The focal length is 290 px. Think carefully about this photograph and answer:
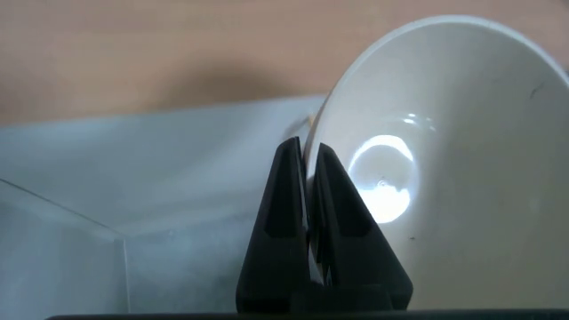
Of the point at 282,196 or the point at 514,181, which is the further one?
the point at 514,181

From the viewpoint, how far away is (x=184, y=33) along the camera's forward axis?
10.31 inches

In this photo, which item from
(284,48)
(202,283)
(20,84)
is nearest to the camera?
(20,84)

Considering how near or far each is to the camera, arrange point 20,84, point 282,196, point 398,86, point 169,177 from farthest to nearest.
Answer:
1. point 169,177
2. point 20,84
3. point 398,86
4. point 282,196

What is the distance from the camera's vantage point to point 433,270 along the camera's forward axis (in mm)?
169

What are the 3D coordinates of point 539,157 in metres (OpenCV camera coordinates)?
(0.133, -0.003, 0.151)

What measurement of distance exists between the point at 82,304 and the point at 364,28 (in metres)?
0.660

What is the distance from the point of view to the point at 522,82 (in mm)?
140

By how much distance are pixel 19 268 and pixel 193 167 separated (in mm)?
265

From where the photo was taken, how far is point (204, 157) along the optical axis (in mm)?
340

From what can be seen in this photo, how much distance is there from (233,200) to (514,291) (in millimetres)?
547

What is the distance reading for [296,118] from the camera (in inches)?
11.81

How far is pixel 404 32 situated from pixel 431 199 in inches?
4.18

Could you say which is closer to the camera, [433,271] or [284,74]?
[433,271]

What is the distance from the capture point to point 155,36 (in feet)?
0.827

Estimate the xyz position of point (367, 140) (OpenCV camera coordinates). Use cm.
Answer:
(4.9, -1.4, 17.2)

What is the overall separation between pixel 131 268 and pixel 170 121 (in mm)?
794

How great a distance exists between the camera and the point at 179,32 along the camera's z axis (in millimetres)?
261

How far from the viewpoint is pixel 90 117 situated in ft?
0.687

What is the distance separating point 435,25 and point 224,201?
560mm

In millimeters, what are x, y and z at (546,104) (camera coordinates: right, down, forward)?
(126, -28, 139)

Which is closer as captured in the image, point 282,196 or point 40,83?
point 282,196

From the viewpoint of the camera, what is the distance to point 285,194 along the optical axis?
93 mm
